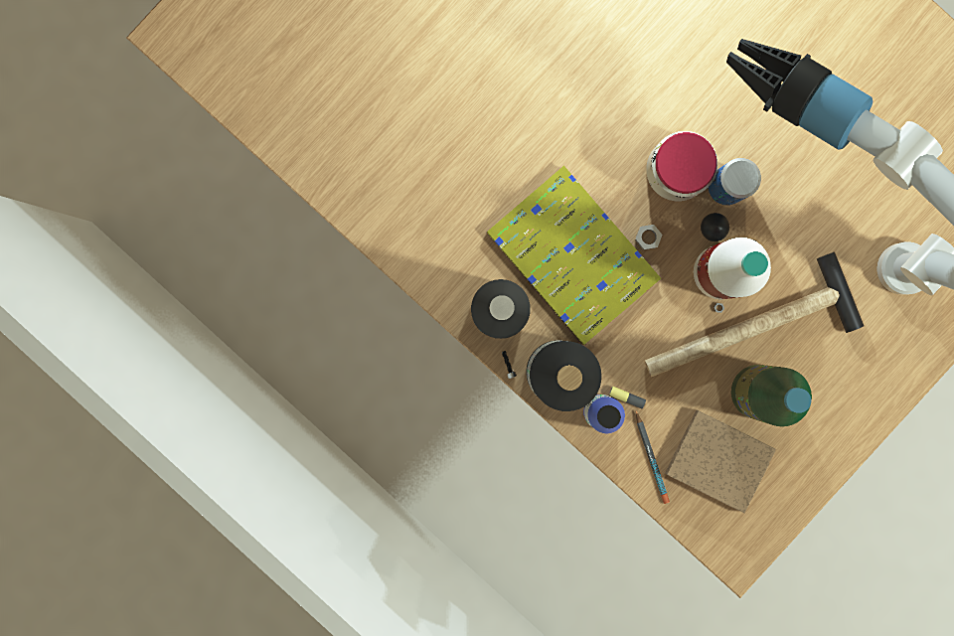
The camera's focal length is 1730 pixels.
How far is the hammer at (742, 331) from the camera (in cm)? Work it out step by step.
True size ≈ 29.6 cm
Edge pixels: (648, 369), (848, 289)
Size in the image = sqrt((848 - 648)^2 + (369 - 289)^2) = 215 px
Depth = focal length * true size / size in the image = 1730 * 29.6 / 215 = 238.2 cm
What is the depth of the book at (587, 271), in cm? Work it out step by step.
True size ≈ 20.5 cm
Edge pixels: (525, 198), (622, 311)
Size in the image = sqrt((622 - 525)^2 + (311 - 198)^2) = 149 px
Depth = focal length * true size / size in the image = 1730 * 20.5 / 149 = 238.0 cm
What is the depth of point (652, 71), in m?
2.401
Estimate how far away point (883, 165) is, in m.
2.029
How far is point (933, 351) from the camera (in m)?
2.398
